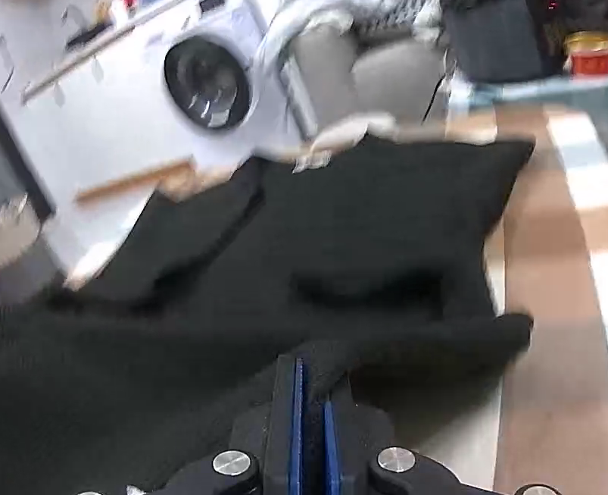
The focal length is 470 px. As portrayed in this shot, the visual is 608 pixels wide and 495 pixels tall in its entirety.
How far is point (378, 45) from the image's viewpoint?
1.75 meters

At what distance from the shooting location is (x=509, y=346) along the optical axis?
0.25 m

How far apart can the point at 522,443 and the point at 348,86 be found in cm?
169.3

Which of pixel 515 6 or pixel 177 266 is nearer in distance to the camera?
pixel 177 266

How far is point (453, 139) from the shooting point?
536 millimetres

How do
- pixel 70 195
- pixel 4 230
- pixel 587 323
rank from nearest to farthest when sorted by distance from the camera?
pixel 587 323, pixel 4 230, pixel 70 195

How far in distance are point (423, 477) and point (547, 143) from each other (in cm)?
51.1

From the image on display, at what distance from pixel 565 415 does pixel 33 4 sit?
372.4 cm

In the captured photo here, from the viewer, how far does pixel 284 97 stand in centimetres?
207.9

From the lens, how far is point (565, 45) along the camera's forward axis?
2.917ft

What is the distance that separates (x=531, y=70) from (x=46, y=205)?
119.58 inches

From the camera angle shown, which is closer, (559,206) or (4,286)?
(559,206)

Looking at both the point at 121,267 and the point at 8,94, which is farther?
the point at 8,94

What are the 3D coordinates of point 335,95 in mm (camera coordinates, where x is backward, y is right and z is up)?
(-1764, 125, 599)

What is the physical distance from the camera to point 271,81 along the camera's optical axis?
6.705 ft

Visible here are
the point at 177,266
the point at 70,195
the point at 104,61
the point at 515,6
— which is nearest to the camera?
the point at 177,266

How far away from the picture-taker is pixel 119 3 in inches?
83.56

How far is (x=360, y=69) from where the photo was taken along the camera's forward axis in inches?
65.86

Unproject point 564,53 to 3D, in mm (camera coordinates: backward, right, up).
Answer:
(-903, 612, 459)

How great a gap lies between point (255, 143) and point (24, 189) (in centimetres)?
172.3

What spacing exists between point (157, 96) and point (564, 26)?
2.03 metres

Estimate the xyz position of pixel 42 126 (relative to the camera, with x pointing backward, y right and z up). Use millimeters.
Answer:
(-2714, -1763, 818)

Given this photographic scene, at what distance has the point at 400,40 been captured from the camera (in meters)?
1.69
